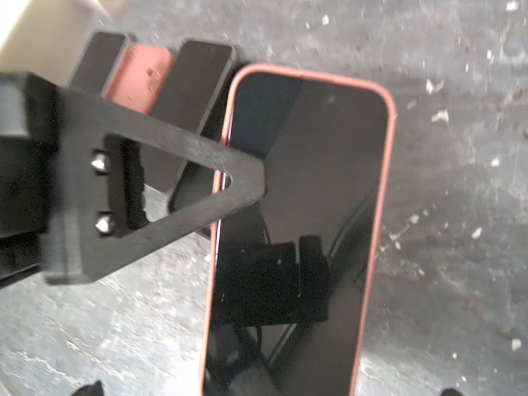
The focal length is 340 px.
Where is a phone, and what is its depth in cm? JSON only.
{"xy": [295, 248], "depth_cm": 15.3}
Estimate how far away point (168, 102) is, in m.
0.338
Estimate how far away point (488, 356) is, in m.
0.193
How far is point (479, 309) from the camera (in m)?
0.201
